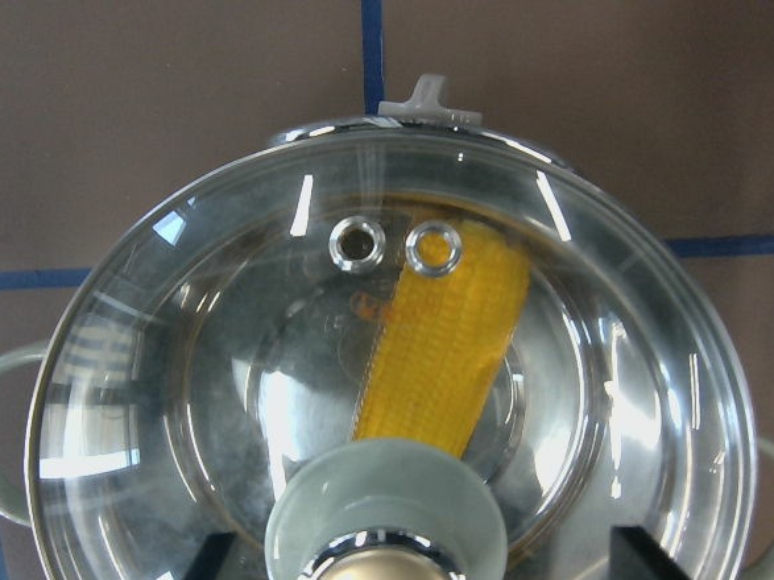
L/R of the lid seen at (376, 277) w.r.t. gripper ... left
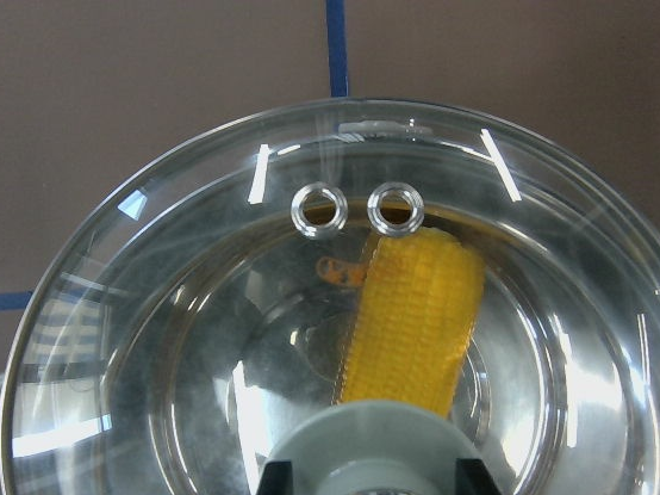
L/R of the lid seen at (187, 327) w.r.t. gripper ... left
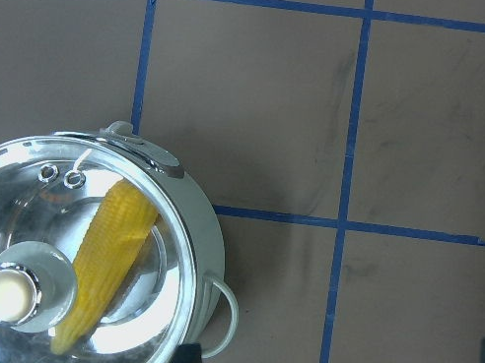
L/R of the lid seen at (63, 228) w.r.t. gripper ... left
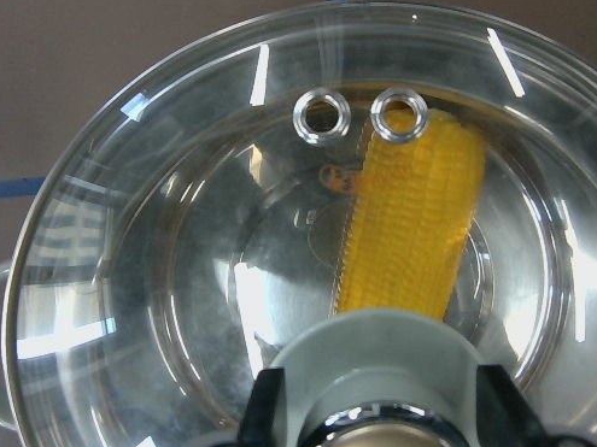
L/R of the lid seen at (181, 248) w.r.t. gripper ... left
